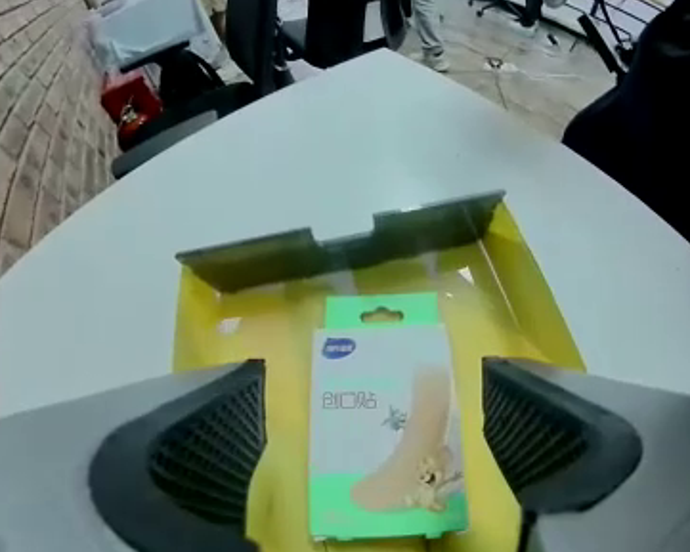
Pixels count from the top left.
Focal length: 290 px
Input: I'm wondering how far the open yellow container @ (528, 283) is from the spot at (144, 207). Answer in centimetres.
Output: About 33.0 centimetres
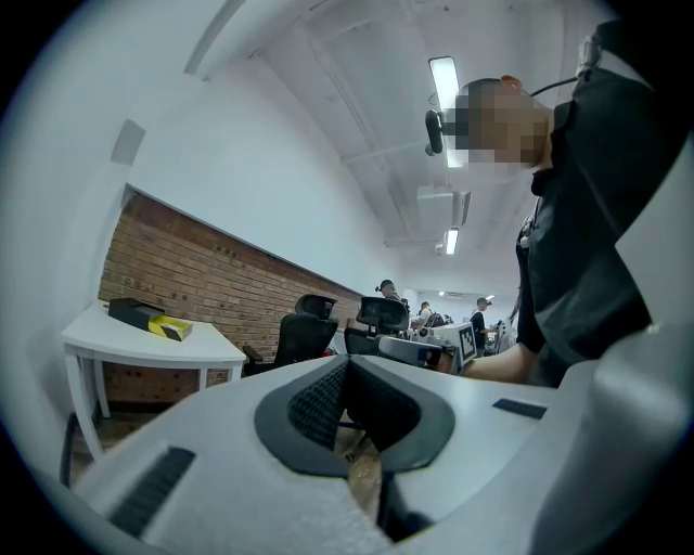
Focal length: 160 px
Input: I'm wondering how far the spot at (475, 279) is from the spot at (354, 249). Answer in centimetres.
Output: About 348.9 centimetres
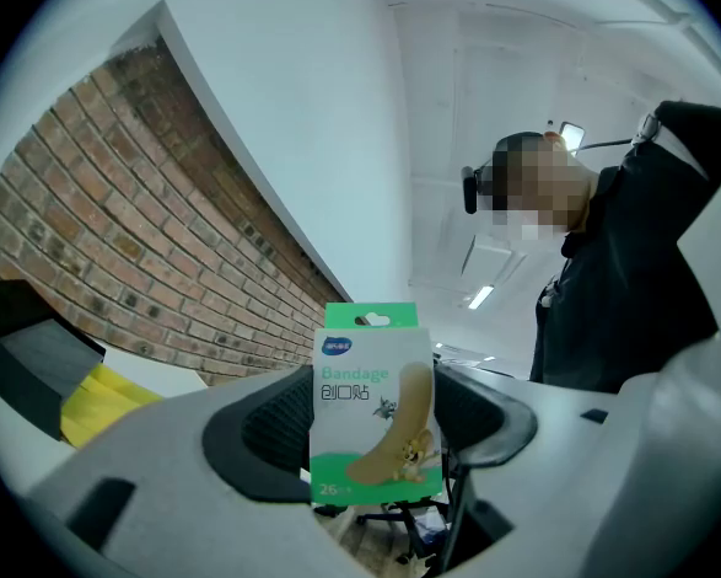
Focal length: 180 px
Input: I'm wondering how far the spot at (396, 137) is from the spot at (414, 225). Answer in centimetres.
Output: About 154.2 centimetres
